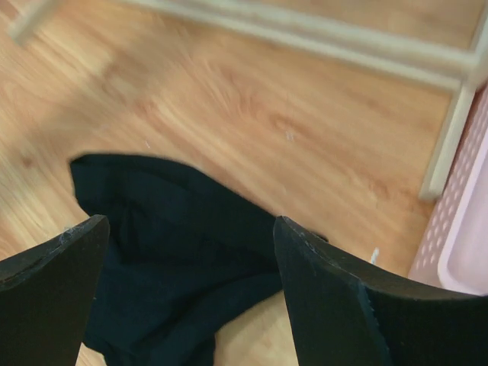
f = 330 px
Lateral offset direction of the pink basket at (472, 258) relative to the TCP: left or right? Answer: right
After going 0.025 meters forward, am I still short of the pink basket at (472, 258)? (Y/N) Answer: Y
